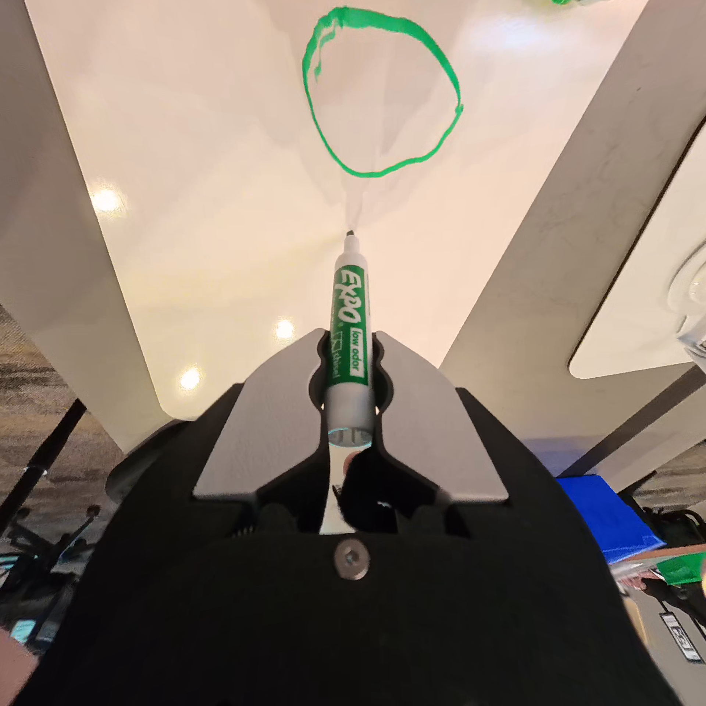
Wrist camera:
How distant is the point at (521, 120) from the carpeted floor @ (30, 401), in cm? 183.4 cm
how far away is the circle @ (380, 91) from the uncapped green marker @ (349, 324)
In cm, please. 10.6 cm
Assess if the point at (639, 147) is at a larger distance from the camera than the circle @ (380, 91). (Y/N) Y
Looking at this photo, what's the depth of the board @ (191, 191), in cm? 14.7 cm
